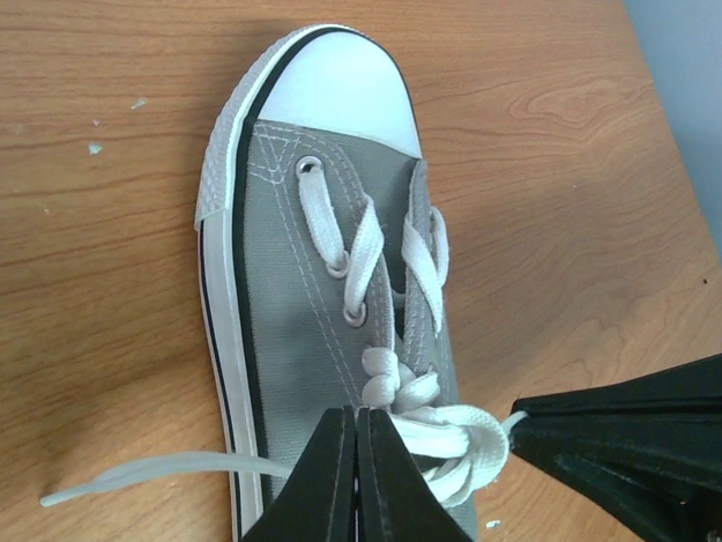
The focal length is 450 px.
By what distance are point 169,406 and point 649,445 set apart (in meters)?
0.146

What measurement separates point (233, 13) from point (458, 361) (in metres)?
0.191

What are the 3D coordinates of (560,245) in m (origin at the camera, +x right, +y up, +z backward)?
(0.138, 0.018, -0.314)

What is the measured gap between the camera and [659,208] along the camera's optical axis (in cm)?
44.0

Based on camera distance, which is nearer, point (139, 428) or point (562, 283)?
point (139, 428)

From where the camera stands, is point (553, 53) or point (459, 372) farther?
point (553, 53)

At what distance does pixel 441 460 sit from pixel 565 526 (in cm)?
18.3

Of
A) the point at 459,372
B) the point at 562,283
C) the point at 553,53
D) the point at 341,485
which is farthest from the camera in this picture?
the point at 553,53

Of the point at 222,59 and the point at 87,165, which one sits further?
the point at 222,59

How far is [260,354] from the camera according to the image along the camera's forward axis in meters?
0.140

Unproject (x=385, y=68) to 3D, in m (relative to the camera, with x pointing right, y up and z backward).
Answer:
(0.009, 0.079, -0.177)

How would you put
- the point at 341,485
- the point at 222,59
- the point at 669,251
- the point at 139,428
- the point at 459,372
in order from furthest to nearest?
the point at 669,251
the point at 459,372
the point at 222,59
the point at 139,428
the point at 341,485

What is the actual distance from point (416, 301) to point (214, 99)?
114 millimetres

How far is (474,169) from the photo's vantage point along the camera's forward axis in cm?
27.3

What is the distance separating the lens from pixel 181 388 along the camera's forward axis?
0.485ft

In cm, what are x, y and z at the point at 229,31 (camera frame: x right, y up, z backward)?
(-5.6, 10.1, -19.0)

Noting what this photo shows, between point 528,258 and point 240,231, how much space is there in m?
0.201

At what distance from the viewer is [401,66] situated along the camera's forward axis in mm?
253

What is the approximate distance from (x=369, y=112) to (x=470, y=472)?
123mm

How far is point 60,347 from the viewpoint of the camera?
5.12 inches

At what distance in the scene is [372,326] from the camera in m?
0.141

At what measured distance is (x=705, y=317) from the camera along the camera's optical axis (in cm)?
44.9

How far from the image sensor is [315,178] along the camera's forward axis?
14.8 centimetres
